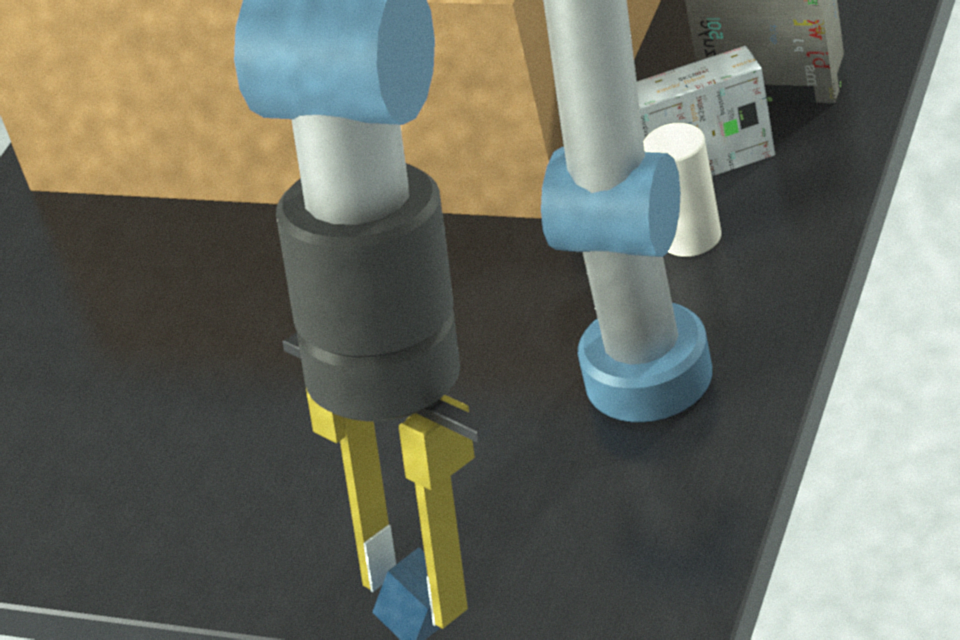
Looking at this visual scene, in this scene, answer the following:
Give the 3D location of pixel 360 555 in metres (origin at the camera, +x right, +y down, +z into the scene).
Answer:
(-0.056, 0.111, 1.167)

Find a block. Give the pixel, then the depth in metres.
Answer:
(407, 599), 1.153 metres

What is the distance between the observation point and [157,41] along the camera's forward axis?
5.307 ft

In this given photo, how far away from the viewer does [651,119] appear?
1.57 metres

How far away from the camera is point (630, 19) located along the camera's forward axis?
1.72m

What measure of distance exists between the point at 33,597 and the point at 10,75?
1.342 feet

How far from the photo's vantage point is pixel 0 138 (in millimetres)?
3325

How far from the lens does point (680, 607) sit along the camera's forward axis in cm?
133.9

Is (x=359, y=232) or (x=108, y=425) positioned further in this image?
(x=108, y=425)

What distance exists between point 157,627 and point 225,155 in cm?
38.7

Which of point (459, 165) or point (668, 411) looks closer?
point (668, 411)

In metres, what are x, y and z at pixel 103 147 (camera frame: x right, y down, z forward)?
(-0.259, -0.119, 1.702)

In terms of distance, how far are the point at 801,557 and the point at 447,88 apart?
1.04m

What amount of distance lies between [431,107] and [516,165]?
0.218 feet

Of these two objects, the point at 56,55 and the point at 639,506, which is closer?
the point at 639,506

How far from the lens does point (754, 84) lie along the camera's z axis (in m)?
1.58

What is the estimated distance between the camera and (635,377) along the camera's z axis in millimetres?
1432

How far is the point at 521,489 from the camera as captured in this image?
1.43 metres
